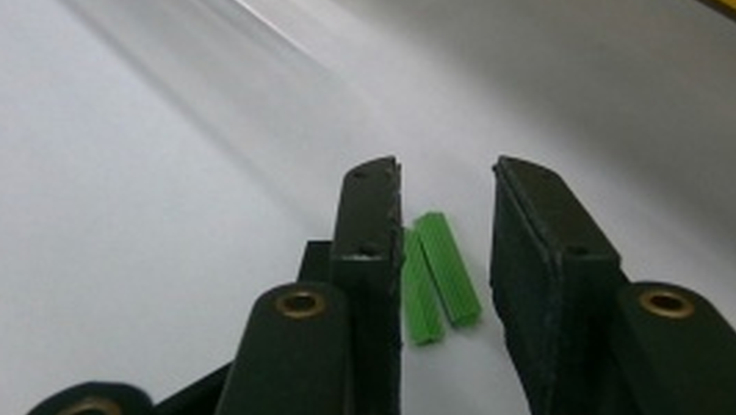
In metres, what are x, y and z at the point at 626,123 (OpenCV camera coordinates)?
(0.062, -0.020, 0.141)

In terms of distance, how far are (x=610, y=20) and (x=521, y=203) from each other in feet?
0.311

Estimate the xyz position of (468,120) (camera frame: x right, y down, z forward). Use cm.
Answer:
(2.5, -2.1, 14.5)

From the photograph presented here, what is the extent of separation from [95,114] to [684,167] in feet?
0.474

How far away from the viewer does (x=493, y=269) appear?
4.08 inches

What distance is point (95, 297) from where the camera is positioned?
0.134 m

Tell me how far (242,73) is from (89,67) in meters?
0.042

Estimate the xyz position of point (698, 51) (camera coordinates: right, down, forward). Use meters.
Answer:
(0.085, -0.040, 0.148)

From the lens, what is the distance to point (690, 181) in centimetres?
13.3

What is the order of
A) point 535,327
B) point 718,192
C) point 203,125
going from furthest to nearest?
point 203,125, point 718,192, point 535,327

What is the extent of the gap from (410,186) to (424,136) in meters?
0.014

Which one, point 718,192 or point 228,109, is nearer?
point 718,192

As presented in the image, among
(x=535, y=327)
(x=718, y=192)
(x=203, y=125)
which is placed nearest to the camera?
(x=535, y=327)

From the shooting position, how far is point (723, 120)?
0.139m

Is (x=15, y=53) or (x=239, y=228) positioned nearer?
(x=239, y=228)

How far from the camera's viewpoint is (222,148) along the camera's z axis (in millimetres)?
148

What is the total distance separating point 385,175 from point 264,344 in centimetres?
3.8

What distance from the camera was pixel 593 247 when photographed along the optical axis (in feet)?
0.240

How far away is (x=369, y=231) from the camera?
79 millimetres

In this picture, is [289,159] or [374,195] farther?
[289,159]

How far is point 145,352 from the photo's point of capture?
0.128 m

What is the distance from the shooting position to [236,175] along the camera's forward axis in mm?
144

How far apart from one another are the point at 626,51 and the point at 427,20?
0.053 metres
